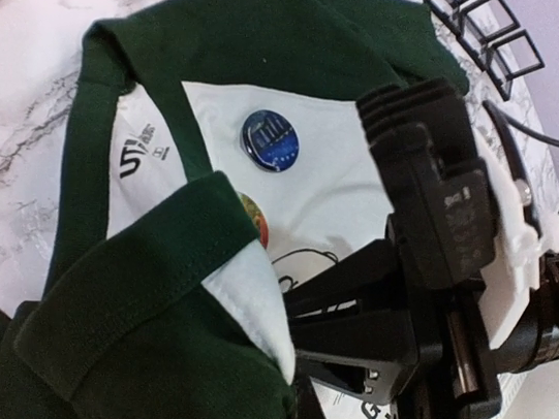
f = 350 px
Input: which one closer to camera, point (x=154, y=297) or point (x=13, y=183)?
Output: Point (x=154, y=297).
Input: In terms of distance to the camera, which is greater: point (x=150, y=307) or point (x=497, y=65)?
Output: Point (x=497, y=65).
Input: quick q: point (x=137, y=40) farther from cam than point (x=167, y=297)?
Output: Yes.
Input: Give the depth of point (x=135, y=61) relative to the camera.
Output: 17.8cm.
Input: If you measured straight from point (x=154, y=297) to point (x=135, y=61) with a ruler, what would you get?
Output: 15.2cm.
